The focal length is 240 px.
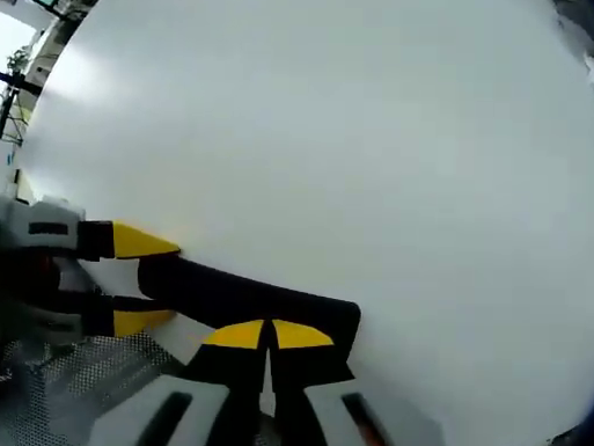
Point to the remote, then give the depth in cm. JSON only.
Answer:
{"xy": [249, 300], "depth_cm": 13.4}

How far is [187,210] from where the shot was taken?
0.157 metres

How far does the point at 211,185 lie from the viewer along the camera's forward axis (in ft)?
0.505

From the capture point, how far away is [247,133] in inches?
5.90

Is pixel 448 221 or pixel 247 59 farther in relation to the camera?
pixel 247 59

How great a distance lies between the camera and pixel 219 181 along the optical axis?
0.501 ft

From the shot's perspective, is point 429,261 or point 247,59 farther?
point 247,59

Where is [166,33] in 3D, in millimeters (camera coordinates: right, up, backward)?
(-139, 212, -181)

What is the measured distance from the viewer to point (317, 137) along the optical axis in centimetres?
14.0

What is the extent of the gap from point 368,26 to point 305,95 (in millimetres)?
83

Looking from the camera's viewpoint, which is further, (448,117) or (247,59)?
(247,59)

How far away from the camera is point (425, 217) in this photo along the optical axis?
12.5 cm

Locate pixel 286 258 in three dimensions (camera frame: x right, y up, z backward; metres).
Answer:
(-0.006, -0.021, -0.141)

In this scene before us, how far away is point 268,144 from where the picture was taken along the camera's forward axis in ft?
0.480

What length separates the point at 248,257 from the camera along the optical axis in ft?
0.478

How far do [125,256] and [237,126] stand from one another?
4.38 inches

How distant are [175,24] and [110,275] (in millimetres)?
275

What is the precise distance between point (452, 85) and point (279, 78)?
4.76 inches
